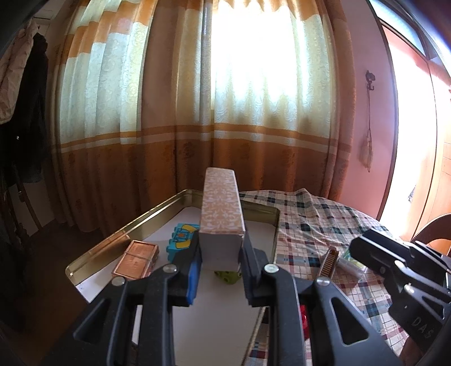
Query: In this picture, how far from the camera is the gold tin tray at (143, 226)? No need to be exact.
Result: 0.25 meters
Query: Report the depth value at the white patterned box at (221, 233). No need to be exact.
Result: 0.09 meters
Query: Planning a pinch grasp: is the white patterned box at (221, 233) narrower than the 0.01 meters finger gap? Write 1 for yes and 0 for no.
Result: 0
